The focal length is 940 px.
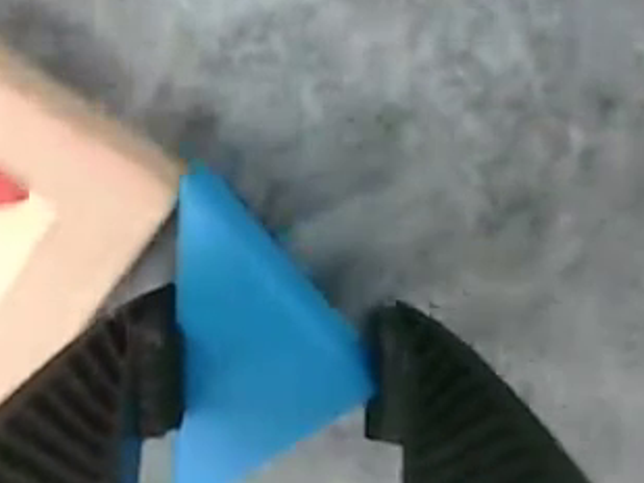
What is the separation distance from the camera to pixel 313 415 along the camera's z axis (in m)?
0.117

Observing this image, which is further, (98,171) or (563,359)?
(563,359)

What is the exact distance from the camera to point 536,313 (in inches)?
4.90

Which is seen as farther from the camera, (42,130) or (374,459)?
(374,459)

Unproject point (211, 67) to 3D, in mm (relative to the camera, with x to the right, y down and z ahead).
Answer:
(-13, -20, 109)

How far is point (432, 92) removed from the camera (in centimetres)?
11.1

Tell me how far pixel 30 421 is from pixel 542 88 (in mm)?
68

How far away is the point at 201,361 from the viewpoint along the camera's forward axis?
4.48 inches

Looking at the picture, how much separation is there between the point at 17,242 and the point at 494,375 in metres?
0.060

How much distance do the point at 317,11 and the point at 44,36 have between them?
0.105 ft

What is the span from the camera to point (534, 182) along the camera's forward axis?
11.6 cm

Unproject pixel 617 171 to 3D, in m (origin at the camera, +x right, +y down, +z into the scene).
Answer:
(0.036, -0.008, 0.115)

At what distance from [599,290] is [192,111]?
5.6 cm

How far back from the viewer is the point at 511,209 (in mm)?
118

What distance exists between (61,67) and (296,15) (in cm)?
2.9

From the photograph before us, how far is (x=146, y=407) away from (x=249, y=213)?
0.087 ft

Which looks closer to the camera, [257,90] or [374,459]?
[257,90]

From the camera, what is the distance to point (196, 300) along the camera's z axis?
11.0cm

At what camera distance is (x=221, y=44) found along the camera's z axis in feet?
0.354

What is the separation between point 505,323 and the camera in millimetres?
125

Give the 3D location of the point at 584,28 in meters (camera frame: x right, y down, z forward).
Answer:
(0.030, -0.024, 0.107)
